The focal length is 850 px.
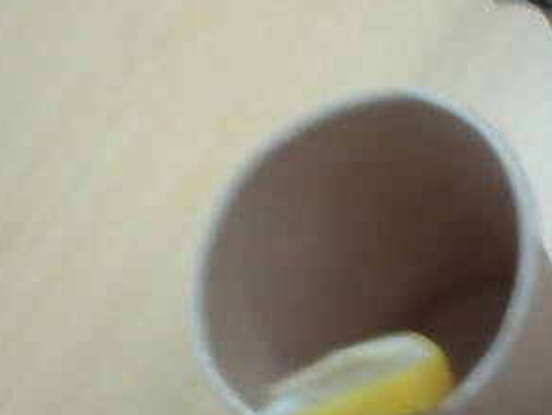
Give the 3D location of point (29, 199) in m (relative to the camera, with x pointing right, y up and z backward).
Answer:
(-0.109, 0.003, -0.380)

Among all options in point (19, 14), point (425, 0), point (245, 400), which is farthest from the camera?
point (19, 14)

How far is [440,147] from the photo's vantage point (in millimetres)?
182

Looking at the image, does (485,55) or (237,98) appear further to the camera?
(237,98)

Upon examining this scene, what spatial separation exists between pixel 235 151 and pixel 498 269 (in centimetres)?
12.2

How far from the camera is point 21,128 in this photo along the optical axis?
40.6 cm

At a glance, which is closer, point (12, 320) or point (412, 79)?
point (412, 79)

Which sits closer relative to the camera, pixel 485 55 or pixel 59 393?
pixel 485 55

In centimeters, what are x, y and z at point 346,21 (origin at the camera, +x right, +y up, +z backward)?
(2.7, 7.1, -32.5)

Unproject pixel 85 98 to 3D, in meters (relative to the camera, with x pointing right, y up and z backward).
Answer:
(-0.087, 0.050, -0.390)

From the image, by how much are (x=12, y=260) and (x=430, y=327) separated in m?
0.20

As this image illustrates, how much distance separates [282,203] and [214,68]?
170 mm

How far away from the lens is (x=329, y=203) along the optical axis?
0.659ft

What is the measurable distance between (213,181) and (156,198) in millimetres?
27

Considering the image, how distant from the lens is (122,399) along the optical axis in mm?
303

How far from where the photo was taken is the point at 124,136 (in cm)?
36.4

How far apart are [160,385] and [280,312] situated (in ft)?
0.37

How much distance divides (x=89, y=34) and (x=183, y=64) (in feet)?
0.23

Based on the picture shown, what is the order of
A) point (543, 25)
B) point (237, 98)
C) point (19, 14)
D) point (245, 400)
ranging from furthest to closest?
point (19, 14) > point (237, 98) > point (543, 25) > point (245, 400)

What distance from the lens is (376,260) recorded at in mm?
224

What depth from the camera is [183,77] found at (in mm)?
360

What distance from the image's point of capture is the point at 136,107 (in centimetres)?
36.8

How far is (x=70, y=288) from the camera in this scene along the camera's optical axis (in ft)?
1.12
